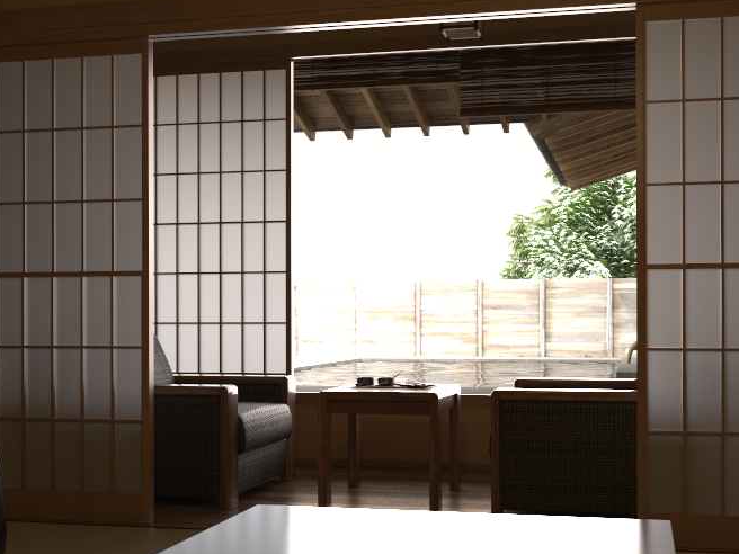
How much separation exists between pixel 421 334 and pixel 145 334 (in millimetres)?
7785

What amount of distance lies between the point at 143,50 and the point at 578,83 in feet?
7.80

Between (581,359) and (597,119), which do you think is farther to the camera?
(581,359)

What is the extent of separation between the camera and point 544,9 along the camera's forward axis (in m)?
3.64

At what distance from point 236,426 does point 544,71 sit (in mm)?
2542

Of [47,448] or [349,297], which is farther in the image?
[349,297]

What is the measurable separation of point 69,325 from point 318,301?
4.67m

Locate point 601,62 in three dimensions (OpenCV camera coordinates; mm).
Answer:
(1230, -1138, 5288)

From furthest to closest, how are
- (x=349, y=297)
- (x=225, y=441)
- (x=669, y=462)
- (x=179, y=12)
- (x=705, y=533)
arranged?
(x=349, y=297)
(x=669, y=462)
(x=225, y=441)
(x=179, y=12)
(x=705, y=533)

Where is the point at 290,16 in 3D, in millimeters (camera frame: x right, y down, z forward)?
(-300, -995, 3883)

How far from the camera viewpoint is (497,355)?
1139 cm

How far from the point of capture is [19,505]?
13.6 ft

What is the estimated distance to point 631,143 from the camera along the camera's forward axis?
8.72 meters

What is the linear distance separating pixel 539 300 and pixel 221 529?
9.39m

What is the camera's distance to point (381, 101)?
7.02 metres

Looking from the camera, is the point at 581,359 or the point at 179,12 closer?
the point at 179,12

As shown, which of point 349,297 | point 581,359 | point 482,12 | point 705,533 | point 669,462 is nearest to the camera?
point 705,533

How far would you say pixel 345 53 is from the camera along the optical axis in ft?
18.3

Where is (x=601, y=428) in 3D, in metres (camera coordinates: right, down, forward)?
(0.91, 0.59, 3.85)

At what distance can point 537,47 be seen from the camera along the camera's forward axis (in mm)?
5395

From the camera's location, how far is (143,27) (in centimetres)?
405

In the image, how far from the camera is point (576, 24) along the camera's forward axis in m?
5.26

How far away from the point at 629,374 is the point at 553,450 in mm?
2346
